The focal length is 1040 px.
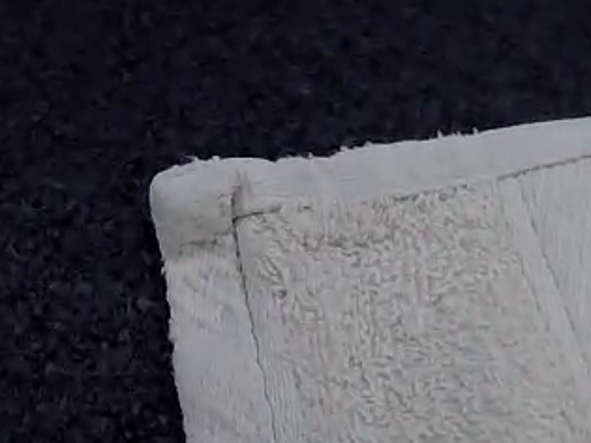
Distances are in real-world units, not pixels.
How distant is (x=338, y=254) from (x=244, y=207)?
0.017 meters

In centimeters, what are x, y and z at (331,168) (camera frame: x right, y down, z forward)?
(0.6, -0.9, 16.9)

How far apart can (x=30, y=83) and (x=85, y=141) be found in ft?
0.049

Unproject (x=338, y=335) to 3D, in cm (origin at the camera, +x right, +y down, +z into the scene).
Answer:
(0.7, 1.7, 15.6)

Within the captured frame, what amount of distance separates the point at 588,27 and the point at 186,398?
112 mm

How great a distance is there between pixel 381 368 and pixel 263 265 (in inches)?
0.94

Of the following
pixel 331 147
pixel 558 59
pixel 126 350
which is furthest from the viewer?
pixel 558 59

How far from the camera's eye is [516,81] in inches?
7.41

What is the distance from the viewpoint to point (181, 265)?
0.506 feet

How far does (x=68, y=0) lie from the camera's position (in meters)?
0.177

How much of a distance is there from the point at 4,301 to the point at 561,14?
122mm

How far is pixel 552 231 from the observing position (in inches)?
6.81

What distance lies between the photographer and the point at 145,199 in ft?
0.530

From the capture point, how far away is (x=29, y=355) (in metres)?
0.146

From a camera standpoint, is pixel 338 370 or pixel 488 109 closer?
pixel 338 370

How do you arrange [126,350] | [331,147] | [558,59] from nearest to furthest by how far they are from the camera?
1. [126,350]
2. [331,147]
3. [558,59]

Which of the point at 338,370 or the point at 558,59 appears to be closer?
the point at 338,370

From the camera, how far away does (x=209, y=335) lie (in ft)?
0.495

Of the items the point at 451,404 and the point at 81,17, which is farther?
the point at 81,17

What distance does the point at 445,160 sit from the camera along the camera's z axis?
6.88 inches

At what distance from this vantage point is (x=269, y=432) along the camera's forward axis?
145 millimetres

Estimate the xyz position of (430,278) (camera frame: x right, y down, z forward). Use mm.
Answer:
(22, 9, 164)

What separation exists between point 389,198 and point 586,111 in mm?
48
